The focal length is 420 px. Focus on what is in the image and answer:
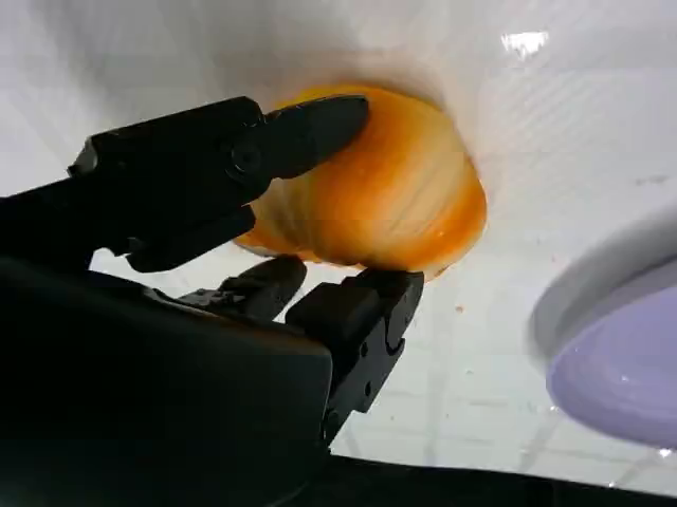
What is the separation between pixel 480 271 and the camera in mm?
197

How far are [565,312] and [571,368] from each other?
4.5 centimetres

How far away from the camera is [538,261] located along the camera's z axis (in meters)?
0.185

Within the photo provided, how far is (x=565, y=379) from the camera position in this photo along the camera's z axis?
235mm

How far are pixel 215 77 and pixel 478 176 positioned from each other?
10.4 cm

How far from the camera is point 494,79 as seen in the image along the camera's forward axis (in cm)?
12.9

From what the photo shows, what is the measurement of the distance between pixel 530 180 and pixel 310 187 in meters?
0.083

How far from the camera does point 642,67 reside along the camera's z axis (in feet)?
0.387

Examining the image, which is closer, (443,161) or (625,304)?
(443,161)

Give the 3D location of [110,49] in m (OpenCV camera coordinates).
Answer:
(-0.083, -0.076, 0.149)

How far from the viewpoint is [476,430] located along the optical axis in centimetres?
34.6

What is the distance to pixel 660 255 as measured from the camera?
0.166m

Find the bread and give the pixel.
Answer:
[392, 195]

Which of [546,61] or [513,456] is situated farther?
[513,456]

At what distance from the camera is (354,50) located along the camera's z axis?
0.132 m

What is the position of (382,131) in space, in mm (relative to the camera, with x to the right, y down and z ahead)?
(13, -37, 120)

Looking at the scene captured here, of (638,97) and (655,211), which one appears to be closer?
(638,97)

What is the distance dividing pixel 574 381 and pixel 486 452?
0.183m
